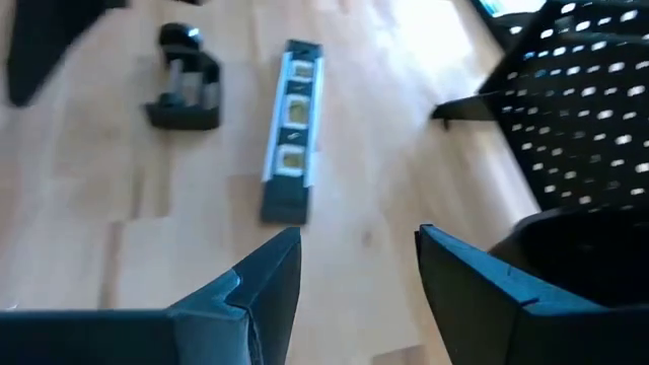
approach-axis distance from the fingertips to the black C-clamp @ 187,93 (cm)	20.9
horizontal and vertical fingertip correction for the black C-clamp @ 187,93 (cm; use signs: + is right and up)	(-14.1, 2.8)
